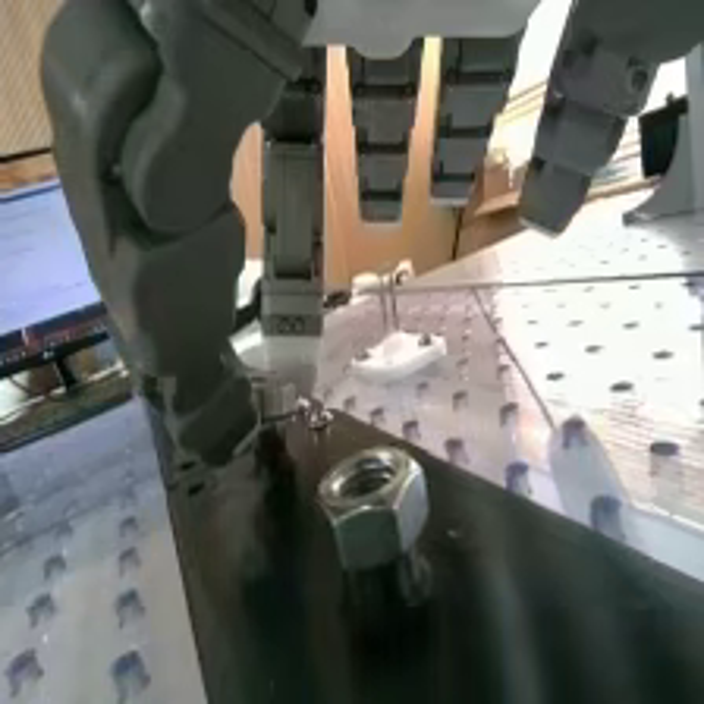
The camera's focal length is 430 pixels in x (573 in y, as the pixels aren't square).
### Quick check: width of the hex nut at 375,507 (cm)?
Best guess: 1.8 centimeters.

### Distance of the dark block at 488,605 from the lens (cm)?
7.3 centimeters from the camera.

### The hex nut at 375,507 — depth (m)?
Looks like 0.072 meters.

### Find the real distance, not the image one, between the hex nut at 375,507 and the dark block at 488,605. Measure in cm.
Around 2.3 centimeters, point to point.

